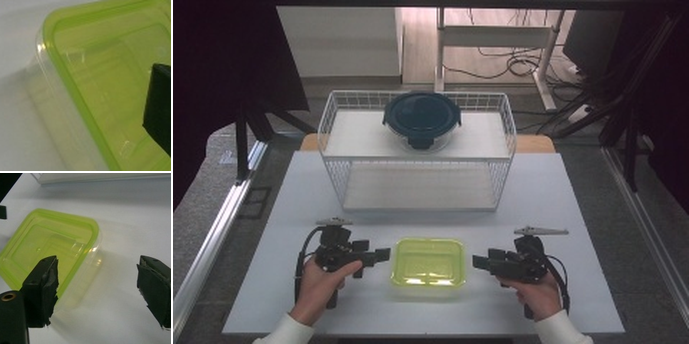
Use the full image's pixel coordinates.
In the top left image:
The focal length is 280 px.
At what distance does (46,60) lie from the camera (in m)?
0.148

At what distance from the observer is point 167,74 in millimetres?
105

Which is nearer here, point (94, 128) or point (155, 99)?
point (155, 99)

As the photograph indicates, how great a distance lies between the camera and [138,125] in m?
0.240

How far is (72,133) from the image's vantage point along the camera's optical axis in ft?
0.638

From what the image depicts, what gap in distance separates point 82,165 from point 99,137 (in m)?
0.053

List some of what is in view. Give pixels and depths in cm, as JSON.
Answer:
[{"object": "green-lidded box", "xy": [118, 101], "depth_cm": 23.6}]

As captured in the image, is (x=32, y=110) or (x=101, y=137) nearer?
(x=101, y=137)

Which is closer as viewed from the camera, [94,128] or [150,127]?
[150,127]

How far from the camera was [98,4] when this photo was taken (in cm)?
18.6

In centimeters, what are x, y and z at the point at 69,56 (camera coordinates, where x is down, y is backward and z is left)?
(-2.2, -21.9, 1.3)

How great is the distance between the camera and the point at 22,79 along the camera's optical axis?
0.185m

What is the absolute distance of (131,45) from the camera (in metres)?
0.262

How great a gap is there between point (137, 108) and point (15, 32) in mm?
120

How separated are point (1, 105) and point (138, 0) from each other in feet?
0.411

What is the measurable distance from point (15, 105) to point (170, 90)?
10.1 centimetres

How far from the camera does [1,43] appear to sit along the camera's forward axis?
0.185m

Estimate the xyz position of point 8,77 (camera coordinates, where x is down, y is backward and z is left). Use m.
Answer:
(-0.005, -0.178, 0.050)
